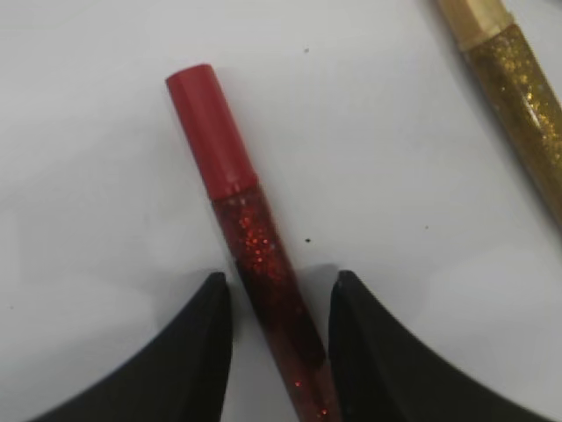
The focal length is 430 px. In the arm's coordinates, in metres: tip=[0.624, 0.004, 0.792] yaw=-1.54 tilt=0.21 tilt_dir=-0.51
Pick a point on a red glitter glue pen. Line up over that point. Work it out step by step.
Red glitter glue pen: pixel (241, 220)
Where the gripper would land: (278, 284)
Gap right in the picture: about -0.010 m
Gap up in the picture: about 0.021 m
Picture right, in the arm's axes = (cos(yaw), sin(yaw)) = (cos(-1.54), sin(-1.54)) = (0.031, -1.000)
Picture up, in the arm's axes = (-sin(yaw), cos(yaw)) = (1.000, 0.031)
Move = gap right * picture right + gap up * picture up = -0.010 * (0.031, -1.000) + 0.021 * (1.000, 0.031) = (0.021, 0.011) m
Target = tip + move = (0.624, 0.004) + (0.021, 0.011) = (0.645, 0.015) m
Length of the move = sqrt(0.021^2 + 0.011^2) = 0.024 m
Lined up to begin with (within 0.02 m)? 0.024 >= 0.02, so no
